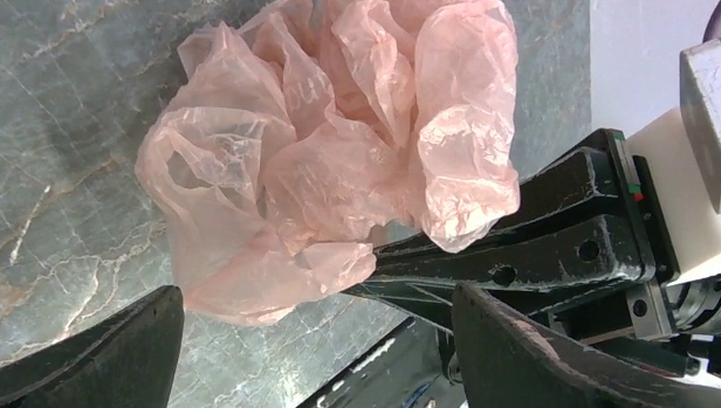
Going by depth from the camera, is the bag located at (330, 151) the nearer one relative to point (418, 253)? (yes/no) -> yes
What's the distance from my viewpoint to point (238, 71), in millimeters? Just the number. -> 179
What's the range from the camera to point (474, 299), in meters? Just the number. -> 0.129
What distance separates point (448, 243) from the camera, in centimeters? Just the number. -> 17.5
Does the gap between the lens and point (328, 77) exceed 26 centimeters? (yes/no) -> no
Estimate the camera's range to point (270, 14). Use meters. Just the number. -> 0.202
